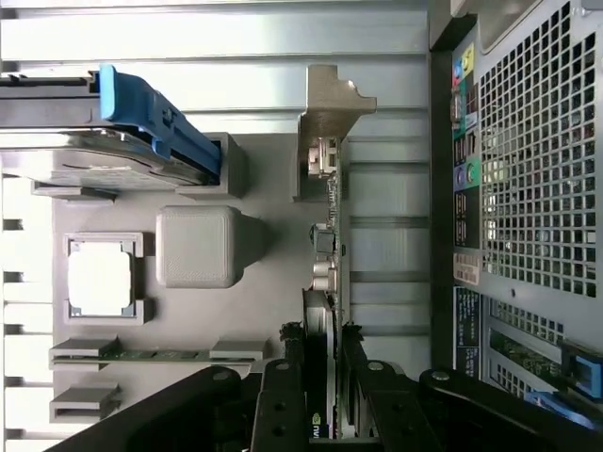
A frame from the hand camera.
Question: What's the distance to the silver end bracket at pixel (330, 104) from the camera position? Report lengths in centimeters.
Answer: Roughly 12.0cm.

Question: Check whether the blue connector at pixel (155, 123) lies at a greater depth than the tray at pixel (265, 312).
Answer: No.

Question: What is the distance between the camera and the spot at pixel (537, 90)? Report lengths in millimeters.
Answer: Depth: 161mm.

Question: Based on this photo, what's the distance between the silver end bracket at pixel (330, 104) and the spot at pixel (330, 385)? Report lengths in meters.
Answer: It comes to 0.097m.

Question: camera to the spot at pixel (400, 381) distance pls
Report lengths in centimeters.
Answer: Looks like 10.0cm.

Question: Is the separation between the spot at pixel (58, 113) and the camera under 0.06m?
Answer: No.

